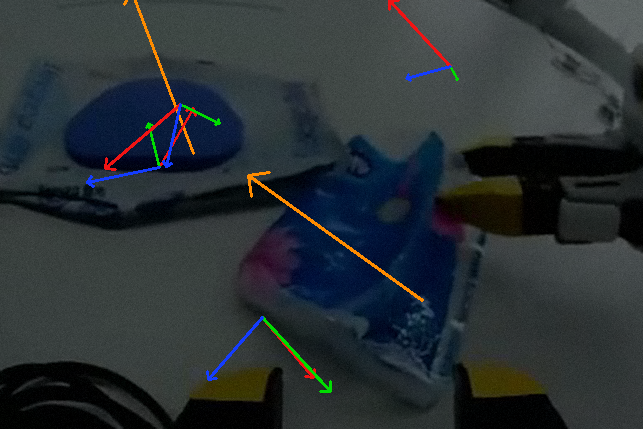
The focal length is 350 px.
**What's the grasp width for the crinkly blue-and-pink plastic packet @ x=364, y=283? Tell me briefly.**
The real-world width of the crinkly blue-and-pink plastic packet @ x=364, y=283 is close to 10.9 cm.

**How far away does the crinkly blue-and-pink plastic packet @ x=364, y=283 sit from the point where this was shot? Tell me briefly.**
Looking through the camera, the crinkly blue-and-pink plastic packet @ x=364, y=283 is about 14.7 cm away.

